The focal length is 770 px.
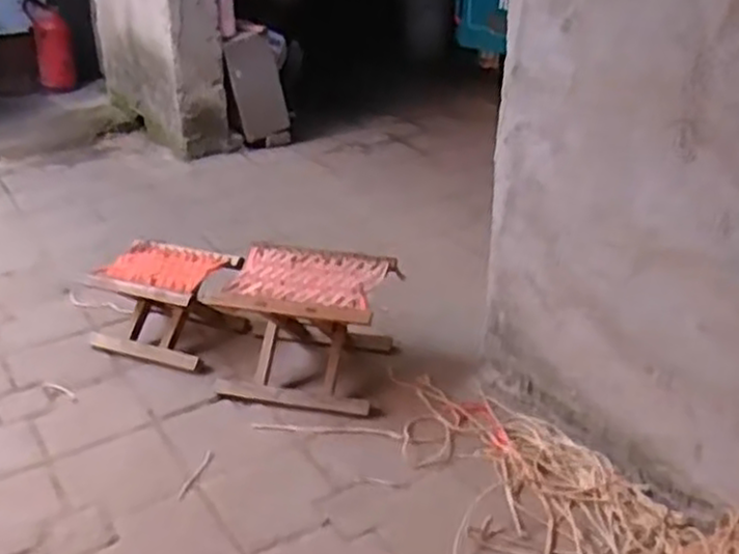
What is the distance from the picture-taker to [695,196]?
44.16 inches

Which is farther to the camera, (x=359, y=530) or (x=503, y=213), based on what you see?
(x=503, y=213)

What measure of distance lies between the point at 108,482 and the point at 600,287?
0.927 metres

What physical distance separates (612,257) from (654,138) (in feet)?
0.746

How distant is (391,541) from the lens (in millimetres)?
1259

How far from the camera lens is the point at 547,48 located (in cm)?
125.8

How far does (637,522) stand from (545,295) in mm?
429

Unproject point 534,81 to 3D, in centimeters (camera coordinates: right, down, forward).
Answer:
(27.8, -33.1, 130.1)

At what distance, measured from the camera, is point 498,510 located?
50.87 inches

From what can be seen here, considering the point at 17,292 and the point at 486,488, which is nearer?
the point at 486,488

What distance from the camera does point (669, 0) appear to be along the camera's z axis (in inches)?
42.06

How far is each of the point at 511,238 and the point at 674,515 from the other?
1.847 ft

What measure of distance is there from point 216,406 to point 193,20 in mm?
1736

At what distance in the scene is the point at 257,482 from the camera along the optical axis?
1.359 meters

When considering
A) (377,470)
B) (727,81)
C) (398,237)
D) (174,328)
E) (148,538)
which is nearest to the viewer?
(727,81)

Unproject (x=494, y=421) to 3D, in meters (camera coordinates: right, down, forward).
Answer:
(0.251, 0.290, 1.544)

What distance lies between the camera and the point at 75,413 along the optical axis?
154.3 centimetres

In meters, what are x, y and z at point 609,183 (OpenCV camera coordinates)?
(0.391, -0.153, 1.253)

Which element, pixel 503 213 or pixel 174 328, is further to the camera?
pixel 174 328

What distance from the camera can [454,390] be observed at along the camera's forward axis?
164.1 cm

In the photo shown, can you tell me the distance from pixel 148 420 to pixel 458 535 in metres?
0.654

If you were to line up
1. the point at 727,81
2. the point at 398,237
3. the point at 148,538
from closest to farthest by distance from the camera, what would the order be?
1. the point at 727,81
2. the point at 148,538
3. the point at 398,237

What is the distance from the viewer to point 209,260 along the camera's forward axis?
172.4 centimetres
